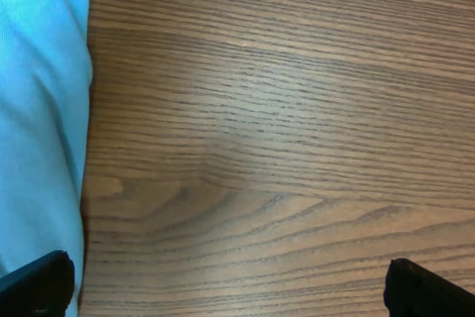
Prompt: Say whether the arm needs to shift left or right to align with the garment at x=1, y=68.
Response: From what I can see, left.

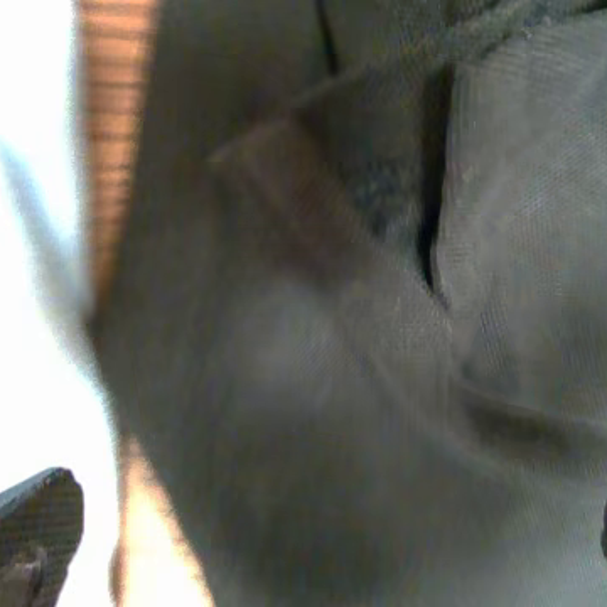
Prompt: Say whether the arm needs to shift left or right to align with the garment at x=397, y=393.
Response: From what I can see, right.

